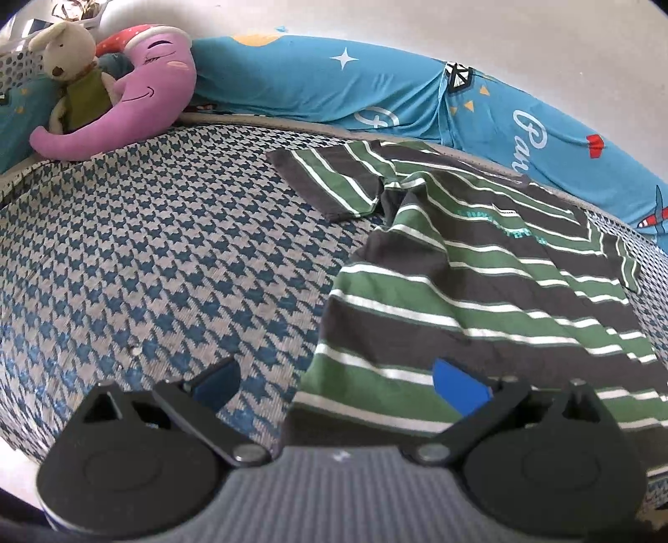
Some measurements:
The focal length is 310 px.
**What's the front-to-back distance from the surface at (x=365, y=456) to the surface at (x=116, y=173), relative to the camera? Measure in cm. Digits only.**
24.0

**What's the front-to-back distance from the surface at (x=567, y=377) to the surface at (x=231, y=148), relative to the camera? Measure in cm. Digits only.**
20.1

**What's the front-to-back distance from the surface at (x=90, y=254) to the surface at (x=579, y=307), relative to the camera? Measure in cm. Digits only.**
4.4

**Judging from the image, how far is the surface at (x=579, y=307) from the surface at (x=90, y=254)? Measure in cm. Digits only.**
46.6

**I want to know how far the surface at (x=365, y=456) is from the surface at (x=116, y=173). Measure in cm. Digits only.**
41.9

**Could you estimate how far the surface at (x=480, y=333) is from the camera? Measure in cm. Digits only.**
21.1

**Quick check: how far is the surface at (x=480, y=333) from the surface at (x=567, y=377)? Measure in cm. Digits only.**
8.1

